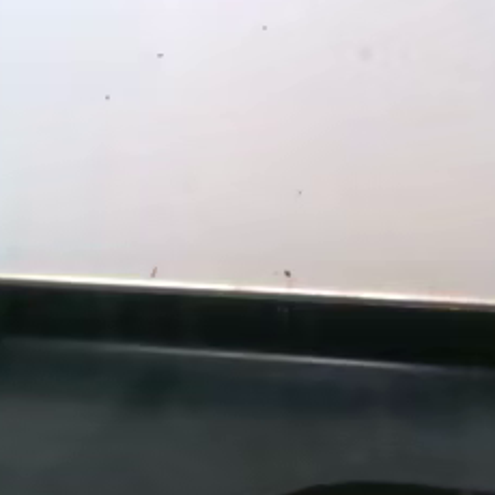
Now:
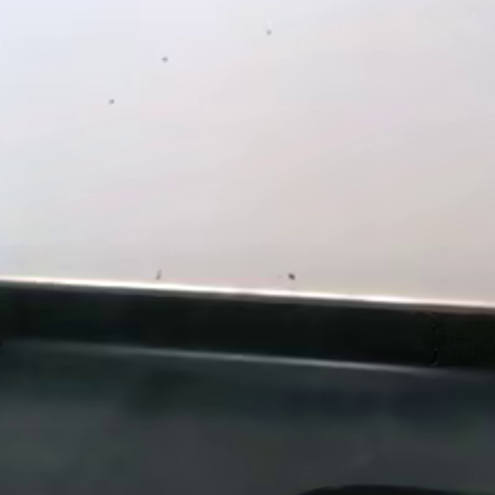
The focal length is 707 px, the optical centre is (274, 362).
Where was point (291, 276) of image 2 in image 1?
[287, 273]
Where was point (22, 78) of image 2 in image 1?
[16, 74]
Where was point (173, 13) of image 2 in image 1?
[168, 9]
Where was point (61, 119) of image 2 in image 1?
[55, 116]
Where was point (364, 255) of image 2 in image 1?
[360, 251]
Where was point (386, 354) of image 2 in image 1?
[382, 351]
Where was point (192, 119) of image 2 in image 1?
[187, 115]
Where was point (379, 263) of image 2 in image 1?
[376, 260]
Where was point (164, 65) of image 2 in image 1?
[159, 61]
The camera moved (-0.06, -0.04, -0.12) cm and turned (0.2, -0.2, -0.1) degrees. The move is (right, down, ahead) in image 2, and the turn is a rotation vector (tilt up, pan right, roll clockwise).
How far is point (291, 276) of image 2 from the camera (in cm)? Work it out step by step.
In image 1: (287, 273)
Lens distortion: small
Without the rotation = (287, 273) rotated by (-0.2, 0.2, 0.1) degrees = (290, 276)
Shift in x = 290 - 291 = -1 px, too small to triangulate
Depth by eye ≈ 49.3 cm
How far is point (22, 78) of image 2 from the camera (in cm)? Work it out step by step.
In image 1: (16, 74)
Lens distortion: small
Without the rotation = (16, 74) rotated by (-0.2, 0.2, 0.1) degrees = (20, 77)
Shift in x = 20 - 22 = -2 px, too small to triangulate
Depth by eye ≈ 46.6 cm
